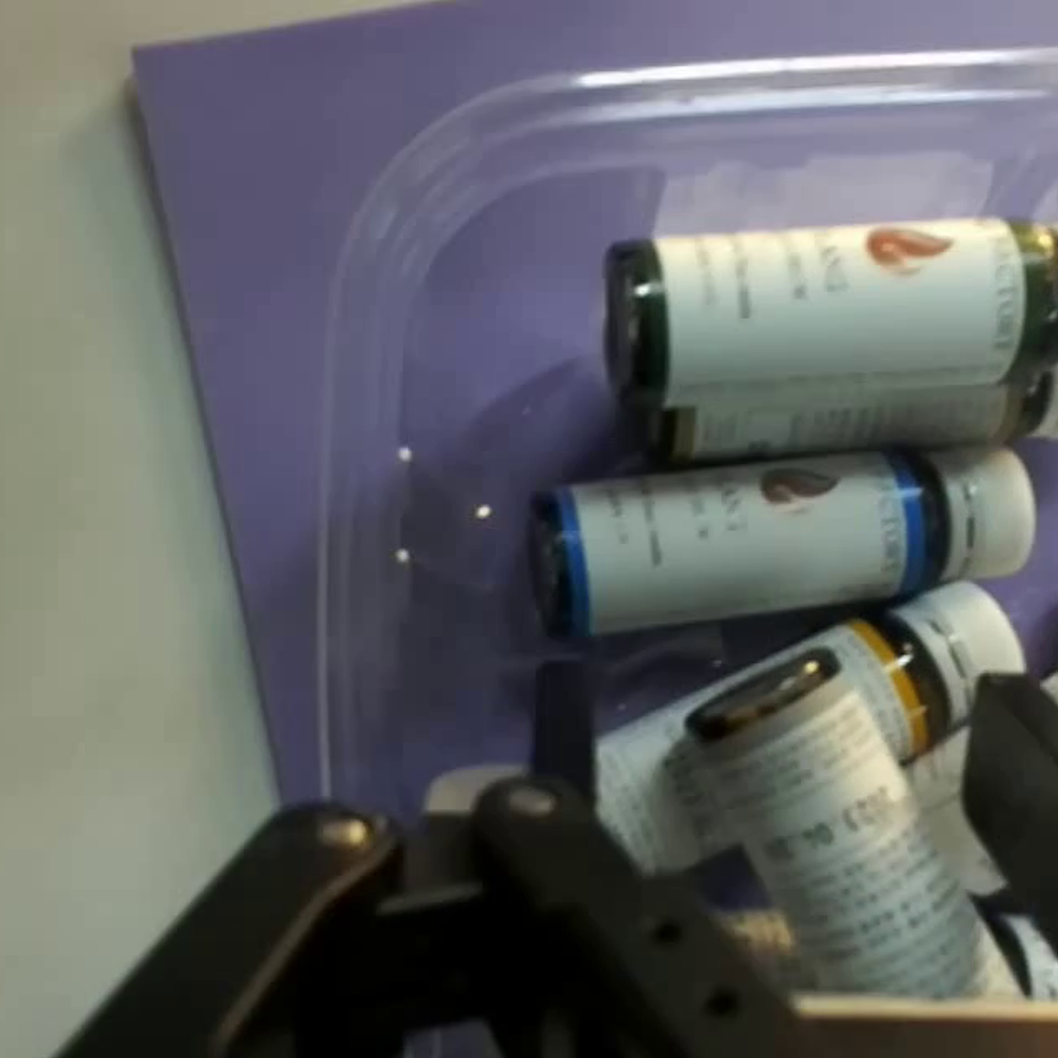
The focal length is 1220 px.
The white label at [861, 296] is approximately 2.0 centimeters in width.
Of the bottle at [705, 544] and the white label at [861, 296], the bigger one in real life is the bottle.
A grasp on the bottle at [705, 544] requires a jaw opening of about 2.2 centimeters.
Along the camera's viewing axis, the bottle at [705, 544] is 17.9 centimeters out.
